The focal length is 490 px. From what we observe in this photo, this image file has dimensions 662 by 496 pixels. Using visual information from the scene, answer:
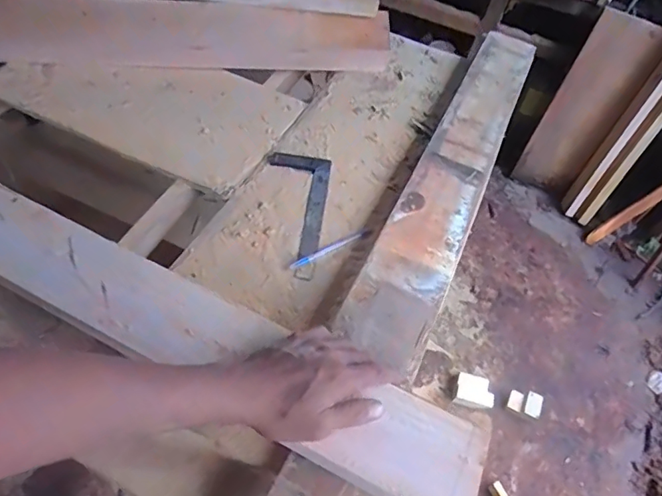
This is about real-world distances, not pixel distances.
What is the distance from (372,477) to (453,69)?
3.069ft

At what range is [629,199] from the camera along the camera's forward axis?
6.294ft

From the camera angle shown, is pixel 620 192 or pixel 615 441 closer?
pixel 615 441

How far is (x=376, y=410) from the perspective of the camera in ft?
1.427

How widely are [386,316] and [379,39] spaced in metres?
0.714

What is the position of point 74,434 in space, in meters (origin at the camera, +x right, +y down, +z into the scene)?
(-0.166, 0.121, 0.320)

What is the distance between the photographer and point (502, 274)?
179.7 centimetres

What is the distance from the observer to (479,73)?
107.3 cm

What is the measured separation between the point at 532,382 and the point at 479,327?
0.231 m

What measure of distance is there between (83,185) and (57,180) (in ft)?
0.232

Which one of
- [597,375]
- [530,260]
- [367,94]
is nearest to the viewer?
[367,94]

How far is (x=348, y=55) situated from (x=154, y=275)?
71.0cm

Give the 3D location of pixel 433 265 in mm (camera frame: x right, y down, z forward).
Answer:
(148, 25, 711)

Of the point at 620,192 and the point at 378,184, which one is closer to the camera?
the point at 378,184

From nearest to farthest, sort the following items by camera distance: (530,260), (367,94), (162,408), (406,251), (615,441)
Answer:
(162,408)
(406,251)
(367,94)
(615,441)
(530,260)

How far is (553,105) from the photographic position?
1.945m

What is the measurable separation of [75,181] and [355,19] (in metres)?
0.781

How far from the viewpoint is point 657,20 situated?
1.733 m

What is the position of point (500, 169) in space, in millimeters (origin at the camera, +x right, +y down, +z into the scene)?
(739, -342, 2141)

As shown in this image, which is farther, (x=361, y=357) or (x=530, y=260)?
(x=530, y=260)

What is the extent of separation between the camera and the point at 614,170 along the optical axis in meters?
1.874

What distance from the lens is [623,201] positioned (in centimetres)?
192.7

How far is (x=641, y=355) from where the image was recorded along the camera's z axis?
5.675 ft
